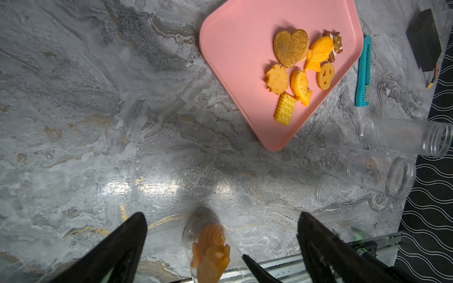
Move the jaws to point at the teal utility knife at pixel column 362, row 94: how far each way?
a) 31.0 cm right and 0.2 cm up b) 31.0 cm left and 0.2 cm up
a
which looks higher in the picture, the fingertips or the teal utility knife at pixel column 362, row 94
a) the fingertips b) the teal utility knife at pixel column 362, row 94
b
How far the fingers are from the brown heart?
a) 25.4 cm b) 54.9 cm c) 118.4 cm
a
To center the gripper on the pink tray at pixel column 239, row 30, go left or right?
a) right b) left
a
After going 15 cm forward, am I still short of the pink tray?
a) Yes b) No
a
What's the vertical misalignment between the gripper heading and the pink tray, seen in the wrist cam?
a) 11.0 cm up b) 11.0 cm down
a
